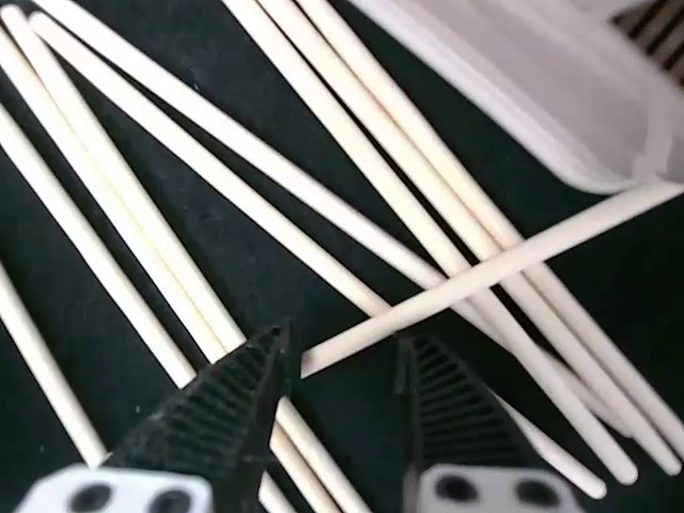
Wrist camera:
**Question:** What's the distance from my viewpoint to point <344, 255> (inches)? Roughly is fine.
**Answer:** Roughly 5 inches from the viewpoint.

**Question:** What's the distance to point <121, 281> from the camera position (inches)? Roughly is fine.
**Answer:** Approximately 5 inches.

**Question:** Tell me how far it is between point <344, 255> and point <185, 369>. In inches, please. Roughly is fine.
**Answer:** Roughly 2 inches.

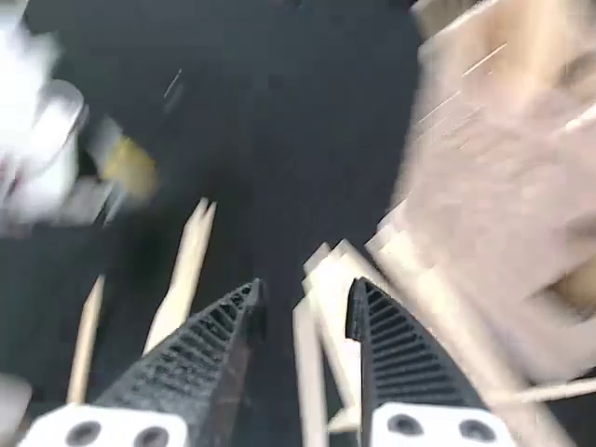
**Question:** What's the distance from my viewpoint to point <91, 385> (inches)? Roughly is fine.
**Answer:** Roughly 10 inches from the viewpoint.

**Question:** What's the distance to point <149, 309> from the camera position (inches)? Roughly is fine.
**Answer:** Approximately 11 inches.

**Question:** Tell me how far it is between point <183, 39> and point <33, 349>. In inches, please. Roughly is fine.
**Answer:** Roughly 11 inches.

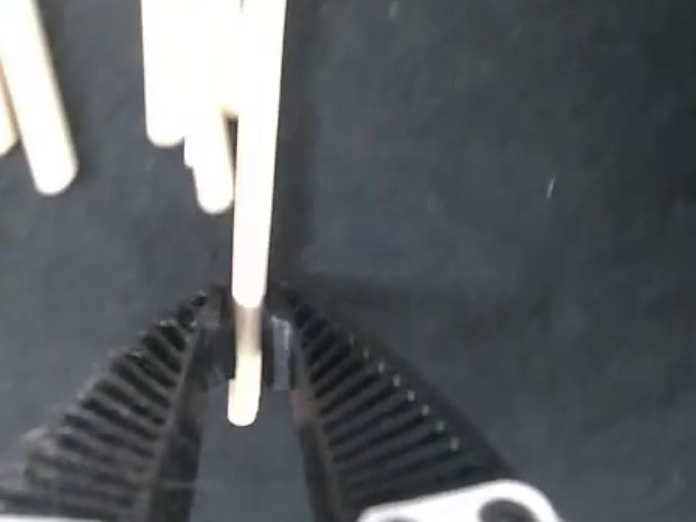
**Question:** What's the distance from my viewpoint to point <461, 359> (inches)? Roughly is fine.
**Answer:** Roughly 6 inches from the viewpoint.

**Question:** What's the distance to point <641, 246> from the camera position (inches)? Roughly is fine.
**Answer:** Approximately 5 inches.

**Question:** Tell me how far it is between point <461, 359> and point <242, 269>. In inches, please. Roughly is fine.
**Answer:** Roughly 2 inches.

